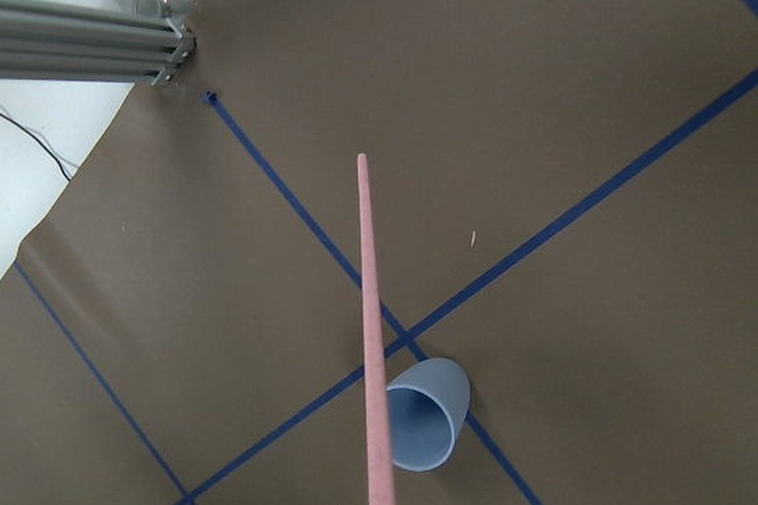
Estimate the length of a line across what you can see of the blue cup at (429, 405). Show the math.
Actual size ≈ 9.7 cm
Opposite edges: (427, 360), (433, 468)
Size in pixels = √((433 − 427)² + (468 − 360)²) = 108 px
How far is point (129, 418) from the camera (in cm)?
85.1
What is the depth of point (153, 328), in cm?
79.2
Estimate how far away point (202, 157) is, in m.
0.70
